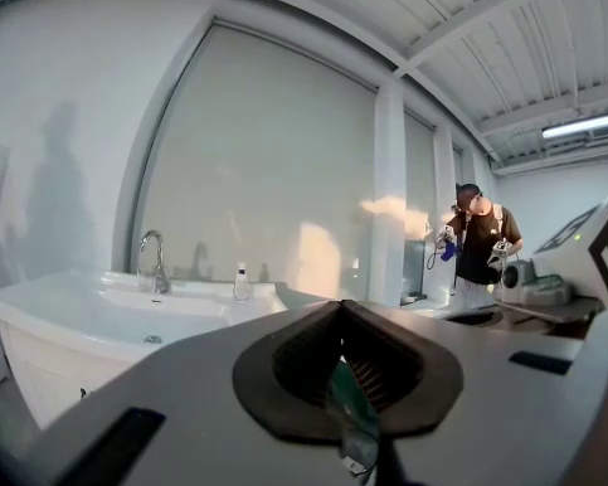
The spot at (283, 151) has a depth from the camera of 111 cm.
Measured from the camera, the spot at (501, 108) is 126 cm away.
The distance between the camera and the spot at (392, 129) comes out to 126 cm.
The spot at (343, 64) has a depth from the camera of 118 cm.
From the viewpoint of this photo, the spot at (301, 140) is 115 cm away.
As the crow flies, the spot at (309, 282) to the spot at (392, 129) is 136 cm.
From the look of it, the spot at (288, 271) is 115 cm from the camera.
